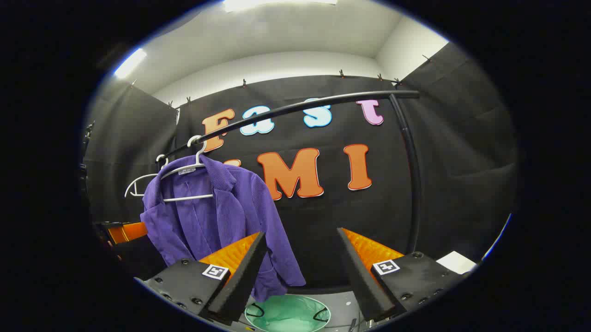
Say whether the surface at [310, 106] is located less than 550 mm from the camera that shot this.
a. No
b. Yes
b
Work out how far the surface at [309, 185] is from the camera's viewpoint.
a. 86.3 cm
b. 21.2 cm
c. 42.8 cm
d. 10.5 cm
a
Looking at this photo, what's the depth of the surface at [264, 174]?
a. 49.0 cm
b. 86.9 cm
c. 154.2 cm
b
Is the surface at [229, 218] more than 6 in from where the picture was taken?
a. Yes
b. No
a
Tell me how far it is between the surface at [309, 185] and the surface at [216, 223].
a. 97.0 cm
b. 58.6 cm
b
